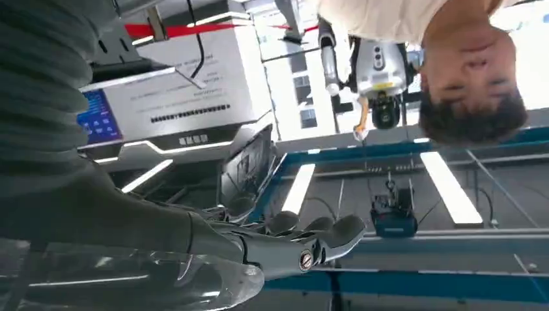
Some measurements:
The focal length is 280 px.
Find the distance between the surface at x=329, y=77 and the camera. Roughly is fine. Spell it out.
One hundred eighty-four centimetres
Range to the surface at x=325, y=33? Roughly is fine. Spell it out.
One hundred seventy-four centimetres
What is the distance between the camera and the surface at x=379, y=71? Roughly is fine. Spell it out.
One hundred seventy-one centimetres
The surface at x=331, y=69 and the surface at x=121, y=34: which one is nearer to the camera?
The surface at x=121, y=34
Please report the distance between the lens and the surface at x=397, y=84. Roughly is fine. Spell it out.
One hundred seventy-one centimetres
Checking: how far is the surface at x=327, y=59 from my camera right now? Roughly is fine. Spell it out.
One hundred eighty centimetres
